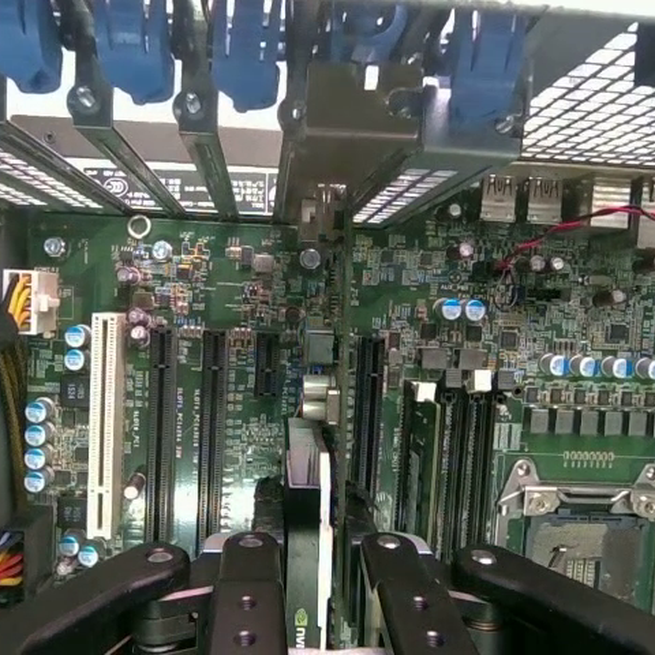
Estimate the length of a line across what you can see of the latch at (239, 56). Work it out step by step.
Actual span ≈ 1.1 cm
Edge pixels: (213, 56), (277, 56)
Span in the image = 277 − 213 = 64 px
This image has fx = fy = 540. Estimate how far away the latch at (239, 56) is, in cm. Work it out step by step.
Depth = focal length × actual span / span in the image = 540 × 1.1 / 64 = 9.3 cm
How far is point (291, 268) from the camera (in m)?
0.21
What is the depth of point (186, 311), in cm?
21.1
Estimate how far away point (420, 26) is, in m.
0.09
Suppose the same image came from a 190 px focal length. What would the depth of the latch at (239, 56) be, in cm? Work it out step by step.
Depth = focal length × actual span / span in the image = 190 × 1.1 / 64 = 3.3 cm
